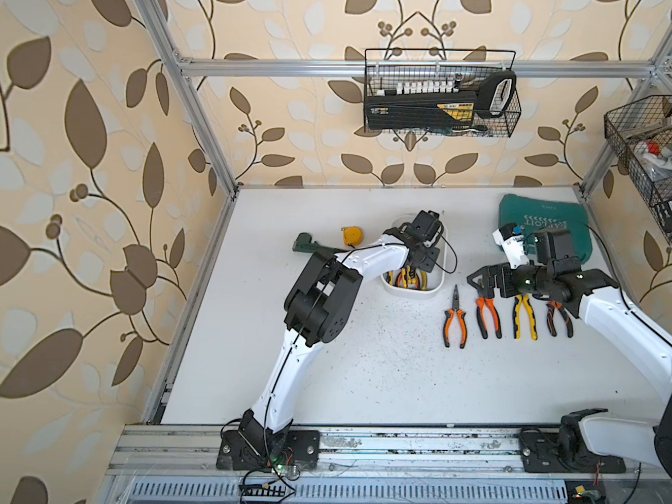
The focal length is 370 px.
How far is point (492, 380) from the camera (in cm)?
84.9
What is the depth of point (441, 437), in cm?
78.2
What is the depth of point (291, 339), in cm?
61.0
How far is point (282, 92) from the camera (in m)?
1.004
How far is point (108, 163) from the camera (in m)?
0.725
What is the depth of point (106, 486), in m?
0.723
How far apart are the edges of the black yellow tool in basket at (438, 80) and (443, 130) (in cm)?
11.2
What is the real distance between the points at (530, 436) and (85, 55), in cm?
112.6
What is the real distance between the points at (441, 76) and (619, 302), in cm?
64.9
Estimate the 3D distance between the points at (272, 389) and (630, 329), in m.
0.558
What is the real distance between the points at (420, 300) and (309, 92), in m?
0.628
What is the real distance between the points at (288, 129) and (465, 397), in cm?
85.1
